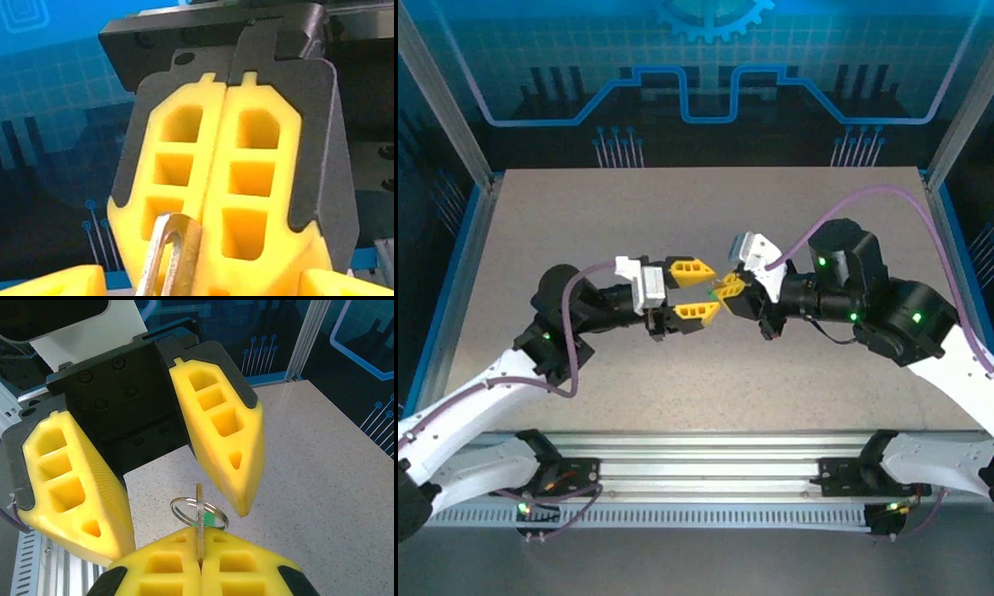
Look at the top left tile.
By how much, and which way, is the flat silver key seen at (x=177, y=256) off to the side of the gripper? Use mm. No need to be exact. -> 4 millimetres to the left
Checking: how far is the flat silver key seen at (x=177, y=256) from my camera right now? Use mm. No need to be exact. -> About 91 millimetres
